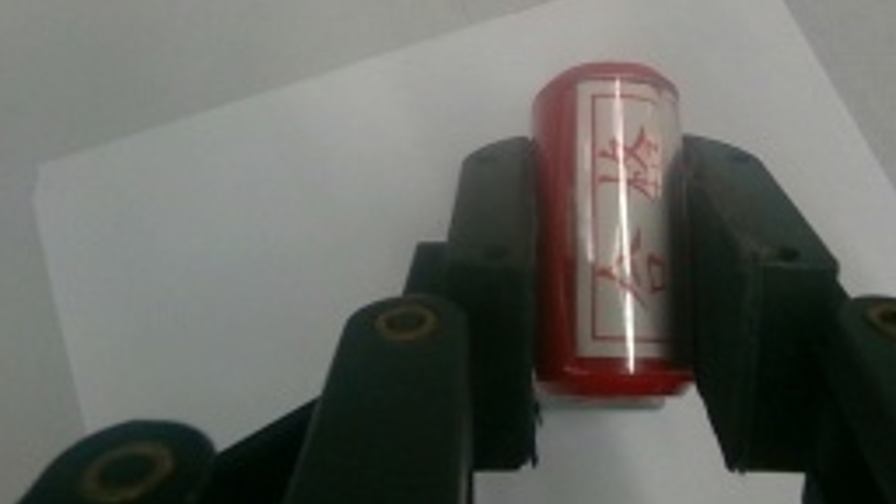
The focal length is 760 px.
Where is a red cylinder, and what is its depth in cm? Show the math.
Location: (607, 138)
Edge pixels: (609, 64), (614, 396)
Size in the image = √((614 − 609)² + (396 − 64)²) = 332 px
Actual size ≈ 4.1 cm
Depth = focal length × actual size ÷ size in the image = 760 × 4.1 ÷ 332 = 9.4 cm
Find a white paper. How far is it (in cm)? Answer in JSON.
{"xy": [232, 225], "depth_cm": 13.9}
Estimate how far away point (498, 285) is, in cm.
7.5
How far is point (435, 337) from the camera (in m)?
0.069
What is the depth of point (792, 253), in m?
0.075
